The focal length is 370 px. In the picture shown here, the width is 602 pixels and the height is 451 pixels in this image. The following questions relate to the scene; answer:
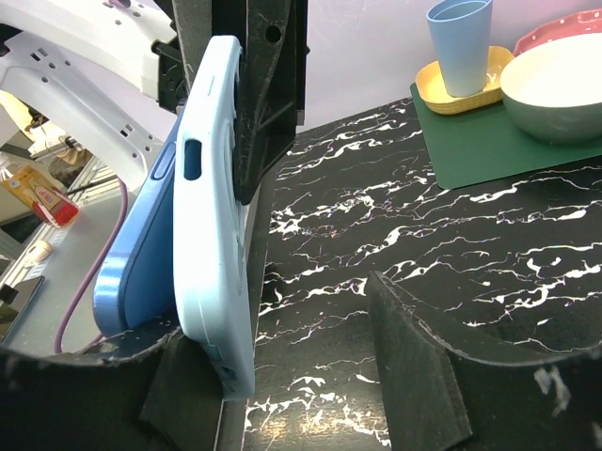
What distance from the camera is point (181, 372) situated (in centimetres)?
8.3

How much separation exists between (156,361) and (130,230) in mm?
38

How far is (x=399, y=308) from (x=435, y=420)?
32mm

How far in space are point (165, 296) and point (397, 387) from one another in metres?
0.068

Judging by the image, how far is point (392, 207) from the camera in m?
0.489

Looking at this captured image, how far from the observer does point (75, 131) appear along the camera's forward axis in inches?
15.75

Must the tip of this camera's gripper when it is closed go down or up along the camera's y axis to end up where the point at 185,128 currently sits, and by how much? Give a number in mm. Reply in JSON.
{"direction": "up", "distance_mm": 50}

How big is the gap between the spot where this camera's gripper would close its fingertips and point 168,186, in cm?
6.5

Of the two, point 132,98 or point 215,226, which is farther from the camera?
point 132,98

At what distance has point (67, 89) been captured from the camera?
380mm

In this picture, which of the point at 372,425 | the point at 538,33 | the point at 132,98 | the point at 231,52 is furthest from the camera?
the point at 132,98

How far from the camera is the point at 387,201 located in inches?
19.66

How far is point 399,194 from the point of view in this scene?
1.638 ft

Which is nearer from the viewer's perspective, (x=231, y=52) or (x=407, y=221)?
(x=231, y=52)

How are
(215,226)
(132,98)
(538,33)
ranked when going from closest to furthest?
(215,226)
(538,33)
(132,98)

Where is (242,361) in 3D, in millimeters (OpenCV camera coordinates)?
(-17, 36, 99)

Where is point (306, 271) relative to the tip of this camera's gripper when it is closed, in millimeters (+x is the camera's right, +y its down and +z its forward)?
(4, 34, 321)

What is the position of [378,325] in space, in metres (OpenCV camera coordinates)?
(0.025, 0.032, 0.124)

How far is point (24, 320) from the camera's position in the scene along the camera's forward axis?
2.056ft

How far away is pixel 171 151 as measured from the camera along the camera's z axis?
0.116 meters

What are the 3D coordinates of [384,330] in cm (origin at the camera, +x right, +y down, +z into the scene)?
(2.5, 3.2, 11.5)

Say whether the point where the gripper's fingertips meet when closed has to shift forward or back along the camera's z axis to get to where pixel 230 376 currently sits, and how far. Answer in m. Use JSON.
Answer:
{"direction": "back", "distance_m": 0.045}

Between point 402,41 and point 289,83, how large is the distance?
52.2 centimetres

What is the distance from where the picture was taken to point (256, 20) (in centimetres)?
17.1

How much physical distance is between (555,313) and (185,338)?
1.148ft

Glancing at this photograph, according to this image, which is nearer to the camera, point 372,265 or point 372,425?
point 372,425

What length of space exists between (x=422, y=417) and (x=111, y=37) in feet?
1.137
